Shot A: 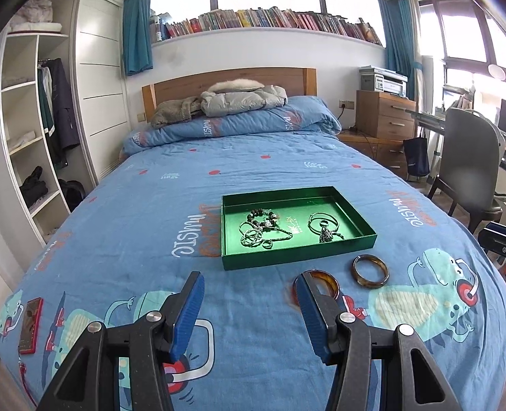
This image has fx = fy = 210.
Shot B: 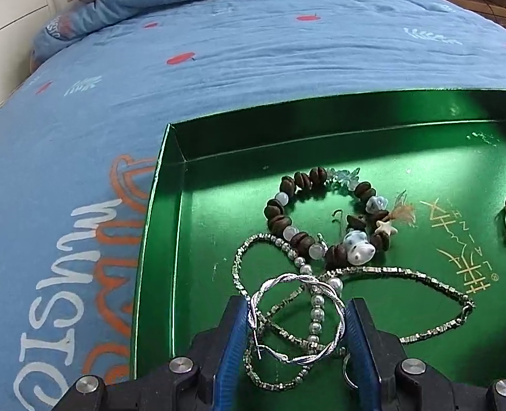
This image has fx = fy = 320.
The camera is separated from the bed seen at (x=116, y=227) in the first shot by 49.2 cm.
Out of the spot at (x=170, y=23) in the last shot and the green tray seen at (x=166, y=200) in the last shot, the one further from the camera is the spot at (x=170, y=23) in the last shot.
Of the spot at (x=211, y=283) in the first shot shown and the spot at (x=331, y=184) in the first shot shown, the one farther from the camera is the spot at (x=331, y=184) in the first shot shown.
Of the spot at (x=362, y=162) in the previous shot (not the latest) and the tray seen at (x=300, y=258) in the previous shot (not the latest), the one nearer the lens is the tray seen at (x=300, y=258) in the previous shot (not the latest).
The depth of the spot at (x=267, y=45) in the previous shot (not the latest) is 147.8 cm.
